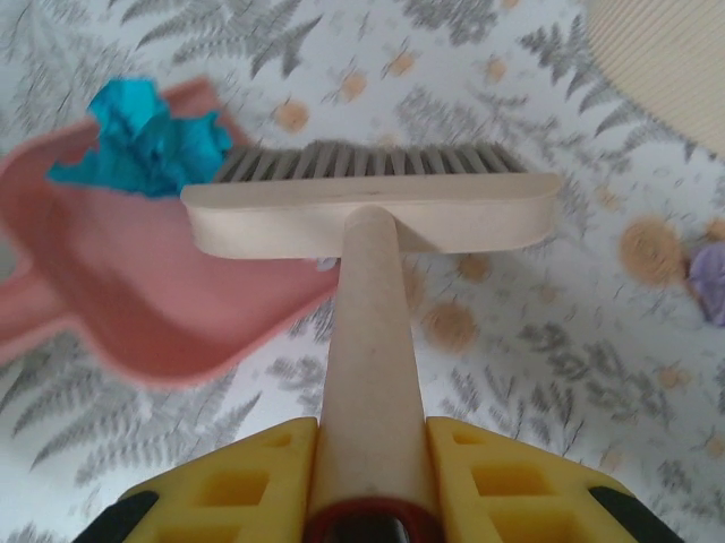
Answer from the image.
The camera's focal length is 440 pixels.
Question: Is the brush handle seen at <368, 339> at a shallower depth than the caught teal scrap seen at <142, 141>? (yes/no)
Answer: yes

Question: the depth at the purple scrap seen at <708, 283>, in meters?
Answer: The estimated depth of the purple scrap seen at <708, 283> from the camera is 0.267m.

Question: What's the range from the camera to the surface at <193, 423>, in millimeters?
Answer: From the viewpoint of this photo, the surface at <193, 423> is 224mm away.

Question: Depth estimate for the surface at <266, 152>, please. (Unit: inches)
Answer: The surface at <266, 152> has a depth from the camera of 8.4in.

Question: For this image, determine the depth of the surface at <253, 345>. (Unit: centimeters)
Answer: Relative to the camera, the surface at <253, 345> sits at a depth of 21.9cm.

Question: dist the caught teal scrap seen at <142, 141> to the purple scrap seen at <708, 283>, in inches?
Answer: distance from the caught teal scrap seen at <142, 141> to the purple scrap seen at <708, 283> is roughly 12.8in

